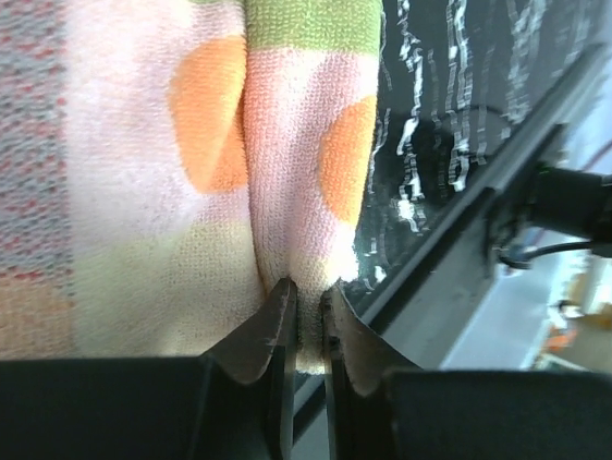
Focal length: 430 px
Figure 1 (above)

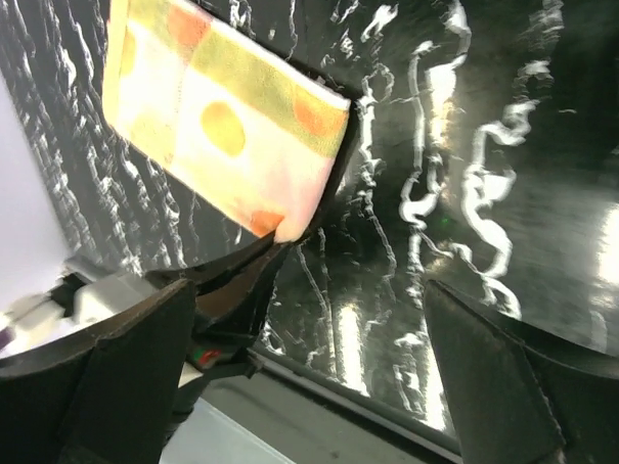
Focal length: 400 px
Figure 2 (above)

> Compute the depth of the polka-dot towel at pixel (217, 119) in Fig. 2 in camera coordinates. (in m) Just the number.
0.305
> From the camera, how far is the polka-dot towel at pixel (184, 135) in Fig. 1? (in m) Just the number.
0.112
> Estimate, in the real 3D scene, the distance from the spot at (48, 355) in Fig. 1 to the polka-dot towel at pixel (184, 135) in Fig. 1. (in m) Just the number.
0.061
